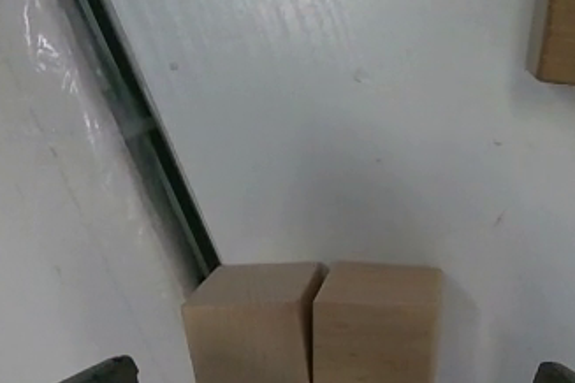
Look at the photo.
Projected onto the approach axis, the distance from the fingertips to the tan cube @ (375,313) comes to 0.02 m.
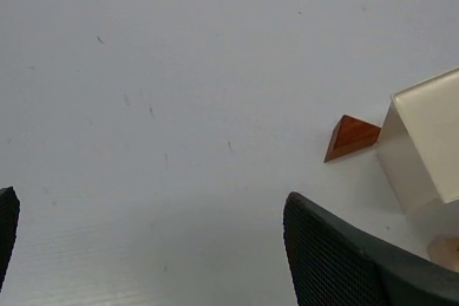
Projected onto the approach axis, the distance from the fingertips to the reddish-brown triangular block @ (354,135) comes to 0.20 m.
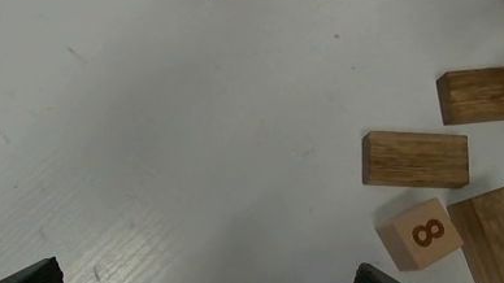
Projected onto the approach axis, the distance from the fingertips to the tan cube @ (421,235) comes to 0.09 m.
